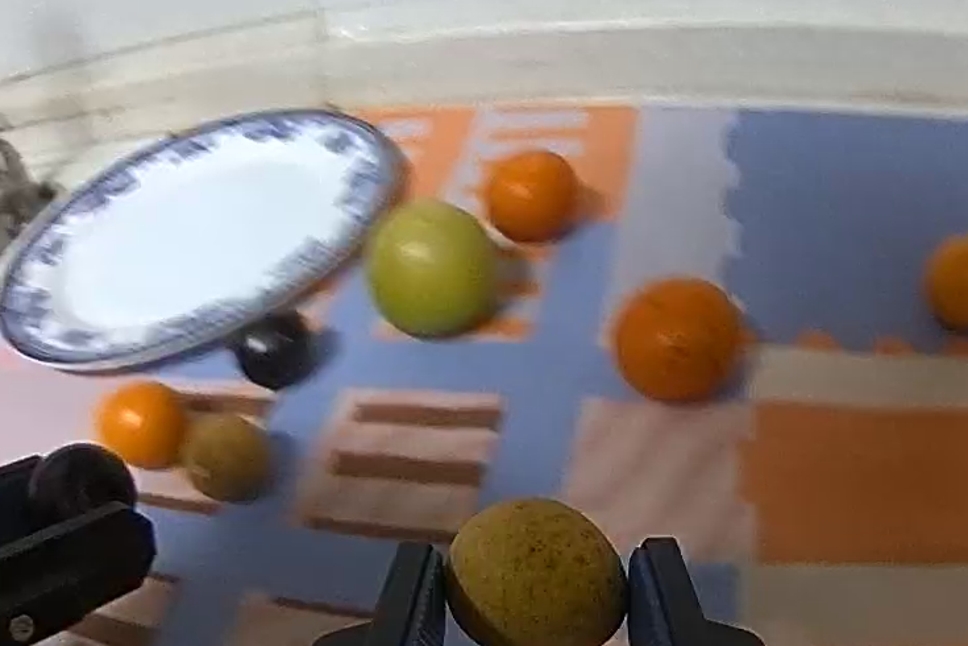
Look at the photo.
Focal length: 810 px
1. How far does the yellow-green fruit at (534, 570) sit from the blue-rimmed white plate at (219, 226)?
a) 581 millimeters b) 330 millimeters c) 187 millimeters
b
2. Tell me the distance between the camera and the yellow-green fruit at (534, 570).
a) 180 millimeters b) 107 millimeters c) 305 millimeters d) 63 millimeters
b
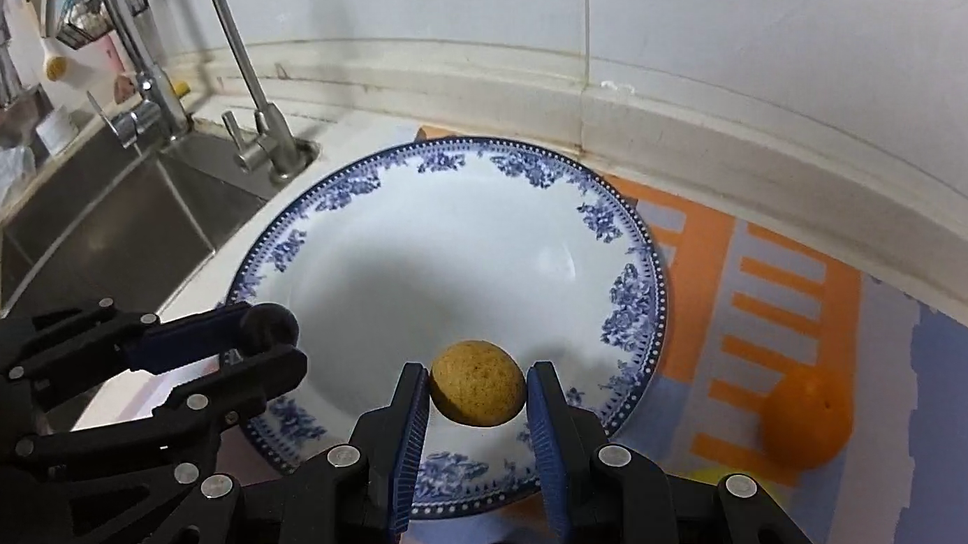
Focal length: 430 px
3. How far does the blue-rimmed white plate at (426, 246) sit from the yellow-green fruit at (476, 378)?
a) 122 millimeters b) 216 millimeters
a
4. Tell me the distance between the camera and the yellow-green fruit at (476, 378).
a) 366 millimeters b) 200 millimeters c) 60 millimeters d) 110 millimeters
d
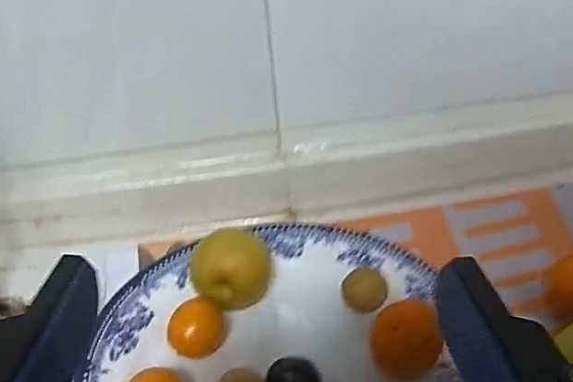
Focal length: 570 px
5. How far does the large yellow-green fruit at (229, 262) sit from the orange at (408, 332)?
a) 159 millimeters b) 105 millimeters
b
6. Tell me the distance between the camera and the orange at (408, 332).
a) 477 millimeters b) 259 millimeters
b
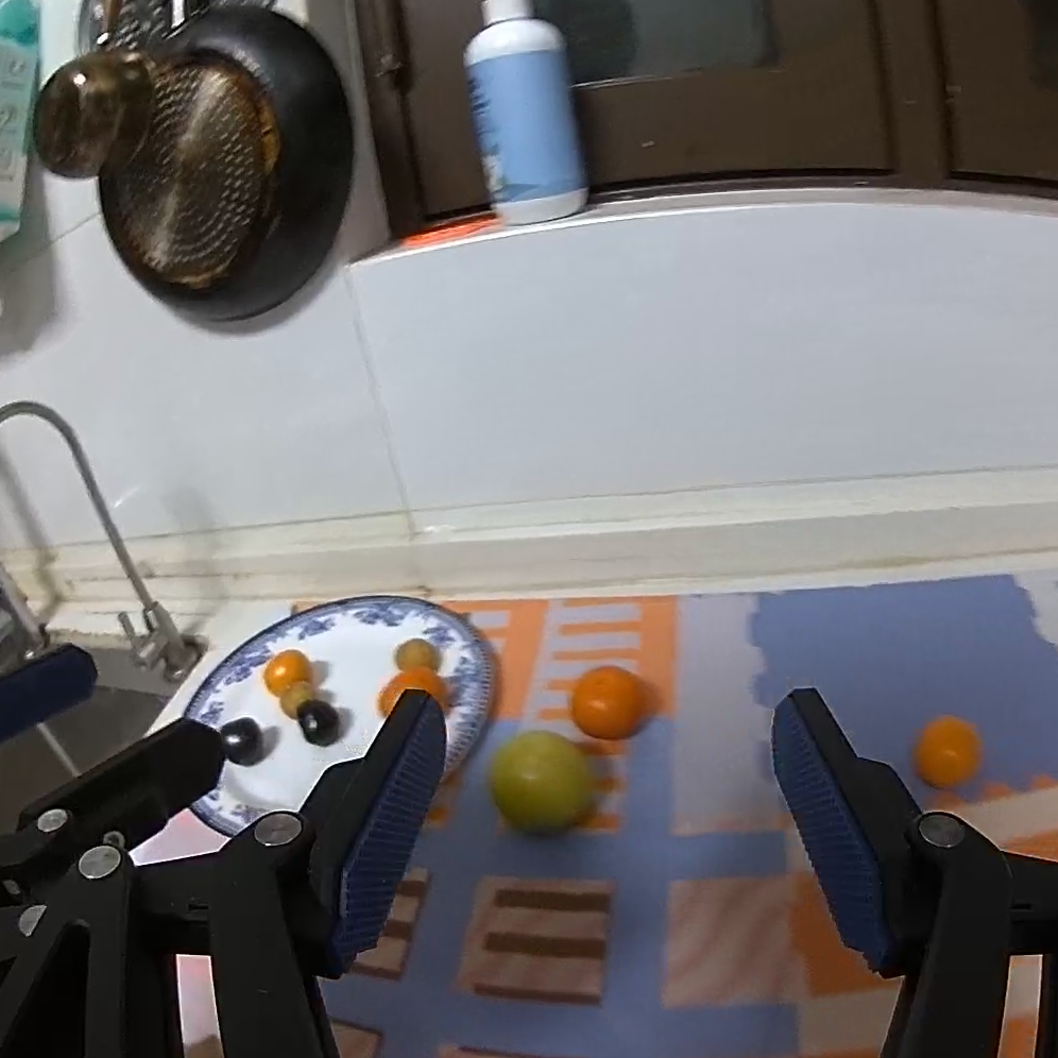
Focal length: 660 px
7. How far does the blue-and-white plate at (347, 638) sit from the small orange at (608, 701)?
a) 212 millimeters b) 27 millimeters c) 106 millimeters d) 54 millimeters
a
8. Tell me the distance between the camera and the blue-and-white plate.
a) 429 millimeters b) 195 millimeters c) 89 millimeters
a
